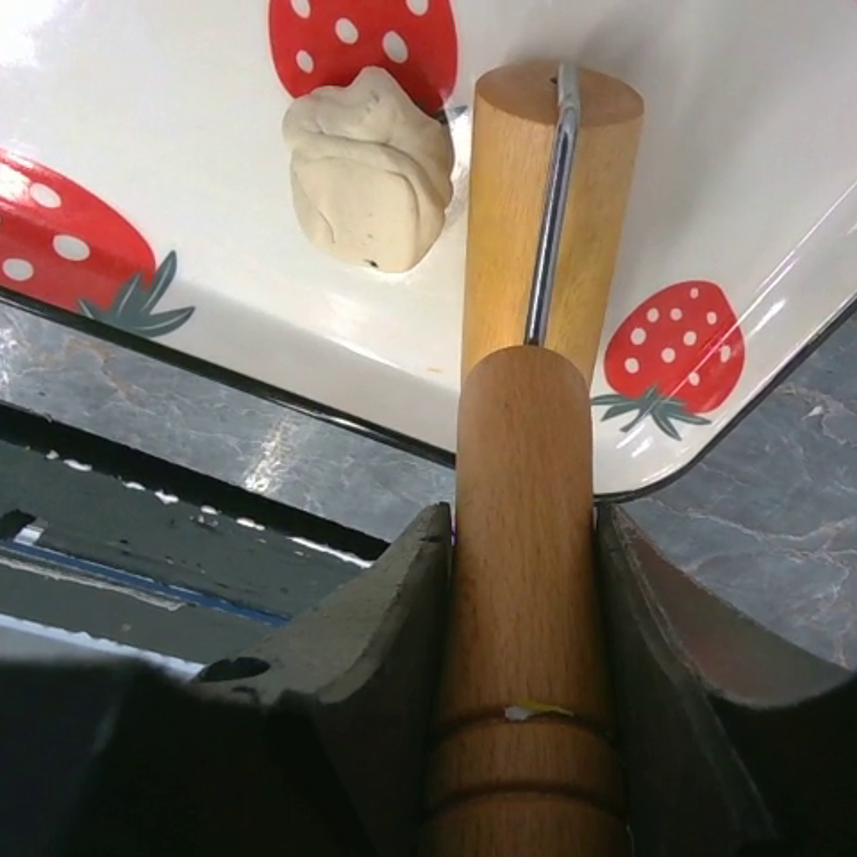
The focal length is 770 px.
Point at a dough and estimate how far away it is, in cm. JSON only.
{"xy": [372, 150], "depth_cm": 18.7}
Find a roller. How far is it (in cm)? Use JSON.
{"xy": [524, 766], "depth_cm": 9.9}
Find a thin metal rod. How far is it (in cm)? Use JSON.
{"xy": [566, 134], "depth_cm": 16.4}
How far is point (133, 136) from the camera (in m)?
0.202
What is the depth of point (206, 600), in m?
0.348
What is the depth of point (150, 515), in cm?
30.8
